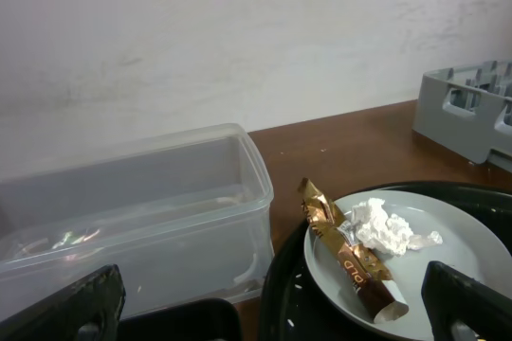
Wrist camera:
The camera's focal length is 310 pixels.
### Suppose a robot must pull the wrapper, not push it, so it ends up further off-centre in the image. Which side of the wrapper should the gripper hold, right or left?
right

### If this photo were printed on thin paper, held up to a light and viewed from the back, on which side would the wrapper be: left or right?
left

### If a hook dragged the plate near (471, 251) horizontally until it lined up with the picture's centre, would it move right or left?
left

